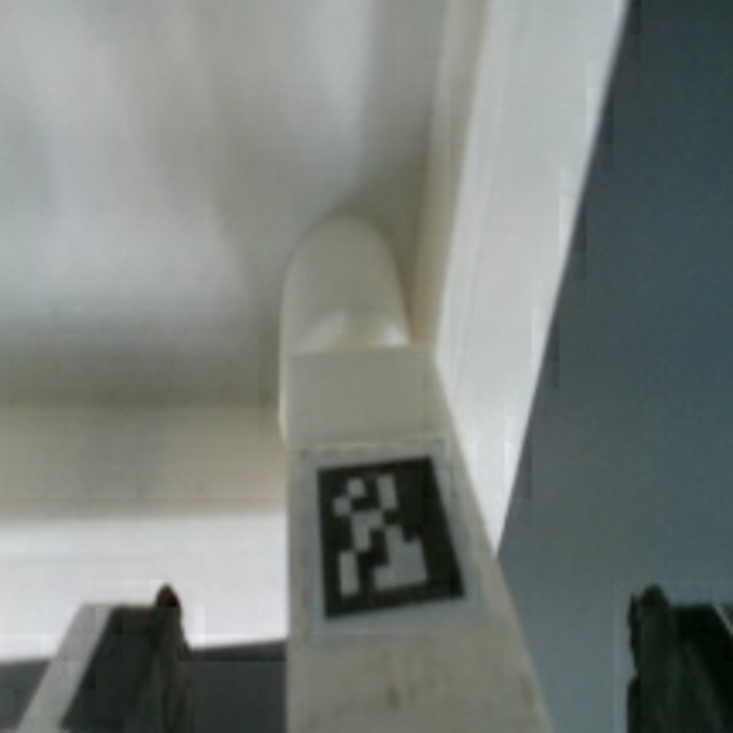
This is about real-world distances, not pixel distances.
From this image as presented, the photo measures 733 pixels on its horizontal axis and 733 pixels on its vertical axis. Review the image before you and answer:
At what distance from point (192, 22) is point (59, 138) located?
0.114ft

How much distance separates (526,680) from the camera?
76 mm

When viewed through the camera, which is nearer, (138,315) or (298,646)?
(298,646)

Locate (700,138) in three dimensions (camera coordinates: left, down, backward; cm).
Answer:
(-9.3, -3.6, -15.0)

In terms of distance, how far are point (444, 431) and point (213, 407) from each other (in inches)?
3.10

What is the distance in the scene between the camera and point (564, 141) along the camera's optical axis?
11.2 centimetres

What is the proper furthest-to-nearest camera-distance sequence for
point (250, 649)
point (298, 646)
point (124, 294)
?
point (250, 649)
point (124, 294)
point (298, 646)

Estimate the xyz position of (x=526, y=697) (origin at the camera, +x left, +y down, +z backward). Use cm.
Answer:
(-2.2, 2.6, -7.5)

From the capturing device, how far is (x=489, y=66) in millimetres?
104

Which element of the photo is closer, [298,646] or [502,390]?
[298,646]

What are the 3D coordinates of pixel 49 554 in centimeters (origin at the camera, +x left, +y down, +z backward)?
(7.7, 2.6, -13.3)

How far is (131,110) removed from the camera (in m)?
0.12

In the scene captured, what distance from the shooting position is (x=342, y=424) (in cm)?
10.4

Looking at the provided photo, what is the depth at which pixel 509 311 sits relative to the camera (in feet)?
0.41

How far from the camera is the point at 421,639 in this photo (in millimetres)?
80

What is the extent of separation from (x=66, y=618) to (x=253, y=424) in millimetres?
54

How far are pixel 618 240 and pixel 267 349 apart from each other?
0.340 feet

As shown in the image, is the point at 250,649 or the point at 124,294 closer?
the point at 124,294

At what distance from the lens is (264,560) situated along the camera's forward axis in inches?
5.64

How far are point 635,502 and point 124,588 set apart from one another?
6.83 inches

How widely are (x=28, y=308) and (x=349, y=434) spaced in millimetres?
90

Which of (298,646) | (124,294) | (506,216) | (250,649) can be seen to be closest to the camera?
(298,646)

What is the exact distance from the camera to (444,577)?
0.280 ft
